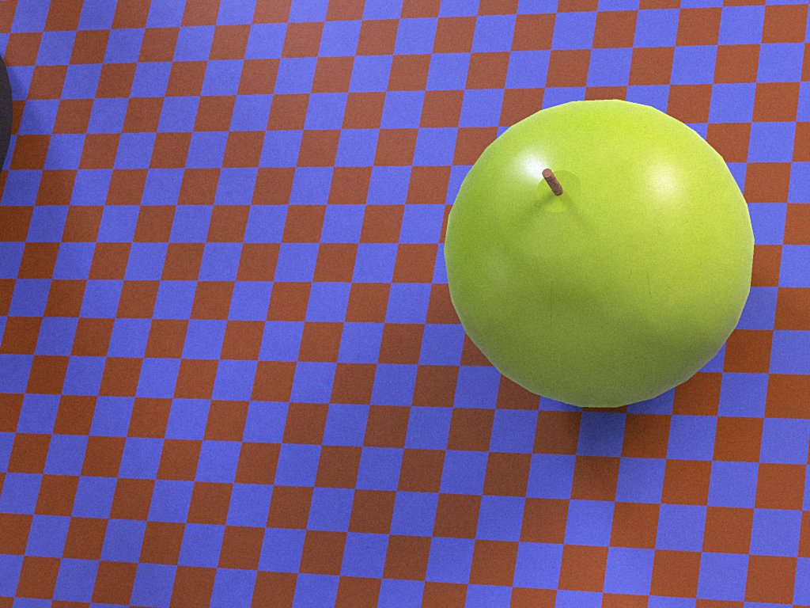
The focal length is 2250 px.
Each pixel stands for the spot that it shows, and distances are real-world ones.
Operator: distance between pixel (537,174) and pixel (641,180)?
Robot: 2.6 cm
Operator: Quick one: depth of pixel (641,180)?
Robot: 55.5 cm
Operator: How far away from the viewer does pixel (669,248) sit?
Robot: 55.2 cm
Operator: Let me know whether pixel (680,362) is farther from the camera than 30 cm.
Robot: yes
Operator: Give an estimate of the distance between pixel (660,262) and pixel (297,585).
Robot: 14.6 cm
